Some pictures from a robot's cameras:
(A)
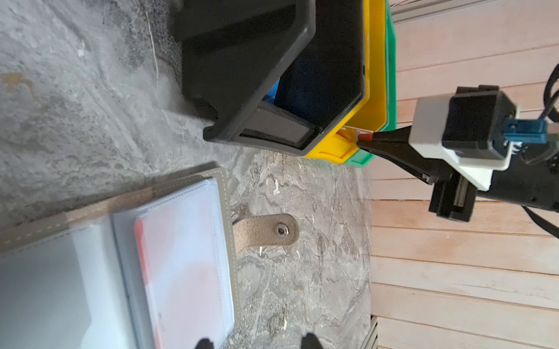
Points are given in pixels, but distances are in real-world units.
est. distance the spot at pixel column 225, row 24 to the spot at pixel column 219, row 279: 5.2 in
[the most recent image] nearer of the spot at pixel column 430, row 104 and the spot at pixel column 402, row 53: the spot at pixel column 430, row 104
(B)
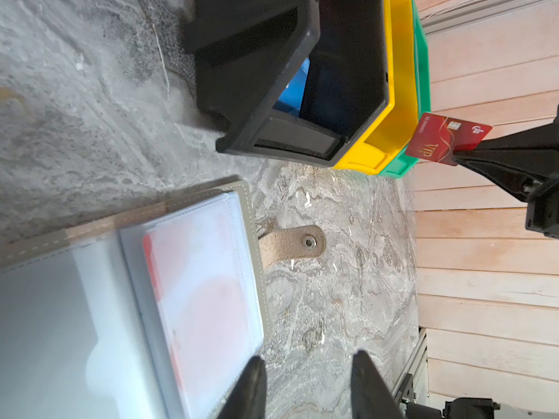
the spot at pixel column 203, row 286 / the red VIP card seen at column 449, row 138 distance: 10.2 in
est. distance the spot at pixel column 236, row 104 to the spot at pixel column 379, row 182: 14.0 in
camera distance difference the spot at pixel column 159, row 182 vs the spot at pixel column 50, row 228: 1.4 in
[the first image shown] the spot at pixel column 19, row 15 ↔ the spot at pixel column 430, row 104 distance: 8.1 in
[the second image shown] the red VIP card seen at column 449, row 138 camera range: 11.0 in
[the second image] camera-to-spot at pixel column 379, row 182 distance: 18.0 in
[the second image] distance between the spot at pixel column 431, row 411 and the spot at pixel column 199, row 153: 20.4 in
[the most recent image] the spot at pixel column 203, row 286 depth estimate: 6.1 in
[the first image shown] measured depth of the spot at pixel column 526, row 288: 26.8 in
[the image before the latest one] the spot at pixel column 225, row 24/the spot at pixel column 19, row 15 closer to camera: the spot at pixel column 19, row 15
